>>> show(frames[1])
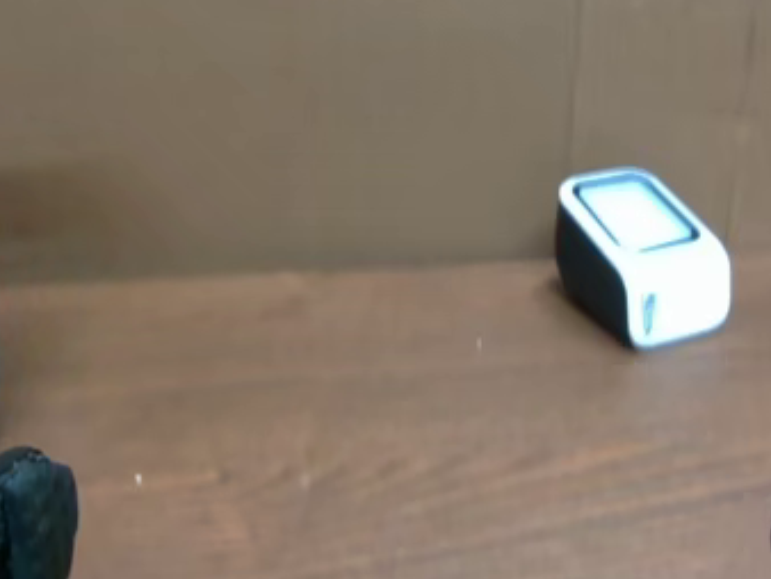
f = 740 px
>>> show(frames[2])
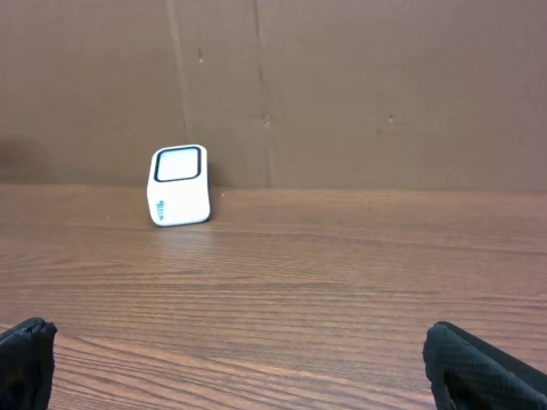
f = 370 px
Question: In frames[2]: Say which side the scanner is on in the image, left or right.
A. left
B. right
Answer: A.

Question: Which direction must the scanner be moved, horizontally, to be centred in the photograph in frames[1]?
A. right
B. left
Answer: B.

